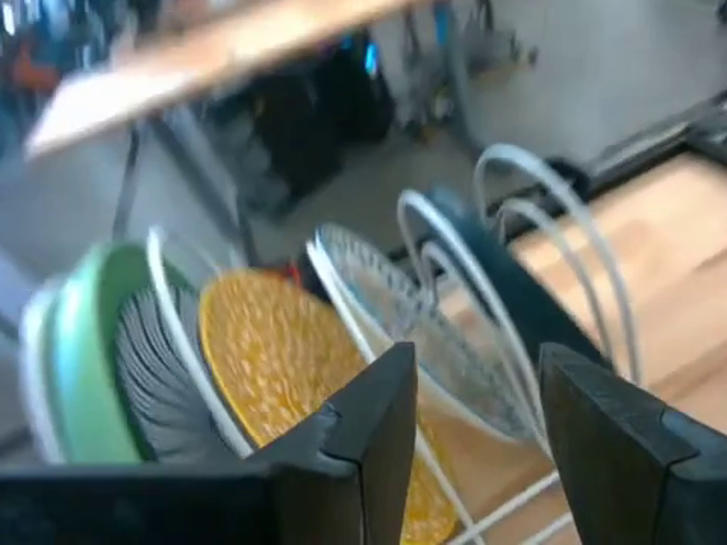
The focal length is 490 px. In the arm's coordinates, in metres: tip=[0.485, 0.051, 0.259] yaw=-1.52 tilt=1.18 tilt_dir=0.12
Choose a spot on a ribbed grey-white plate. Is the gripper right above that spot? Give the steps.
Ribbed grey-white plate: at (165, 377)
Where the gripper would land: below the picture
Gap right in the picture ≈ -0.155 m
Gap up in the picture ≈ 0.071 m
Picture right, in the arm's axes = (cos(yaw), sin(yaw)) = (cos(-1.52), sin(-1.52)) = (0.051, -0.999)
Picture up, in the arm's axes = (-sin(yaw), cos(yaw)) = (0.999, 0.051)
Move = gap right × picture right + gap up × picture up = -0.155 × (0.051, -0.999) + 0.071 × (0.999, 0.051) = (0.063, 0.158) m
Goal = tip + move = (0.485, 0.051) + (0.063, 0.158) = (0.548, 0.209) m
Distance to move = √(0.063² + 0.158²) = 0.170 m
Lined up (within 0.02 m)? 0.170 ≥ 0.02, so no
